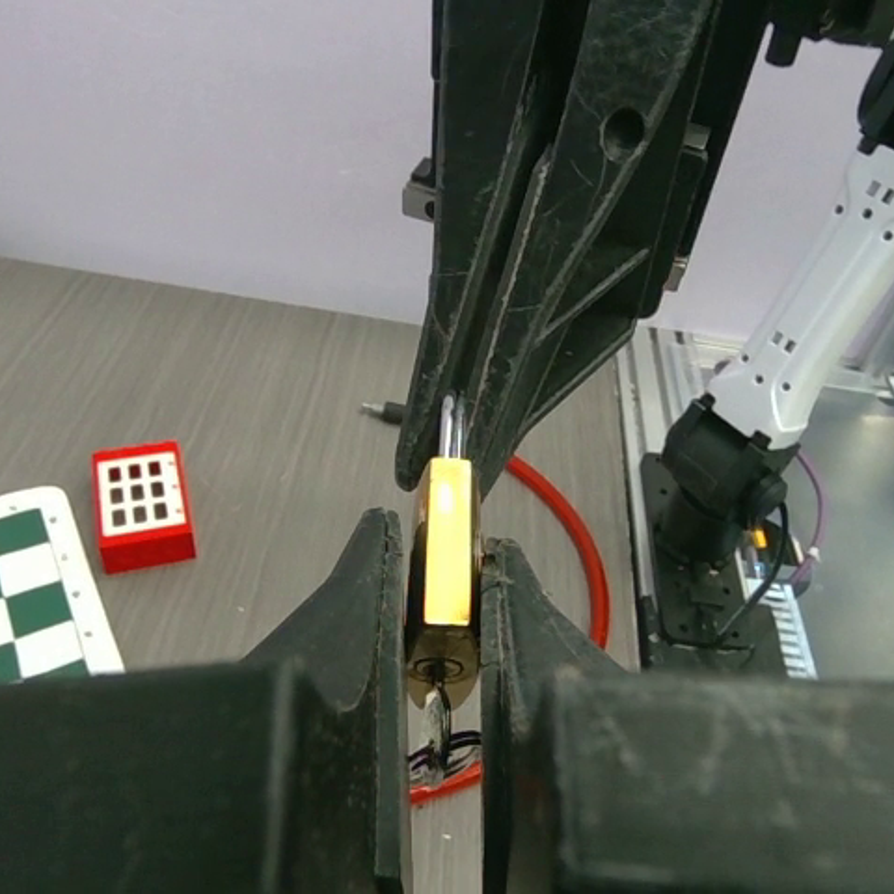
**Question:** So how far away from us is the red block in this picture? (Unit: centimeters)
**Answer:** around 60.8 centimeters

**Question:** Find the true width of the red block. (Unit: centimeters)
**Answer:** around 6.3 centimeters

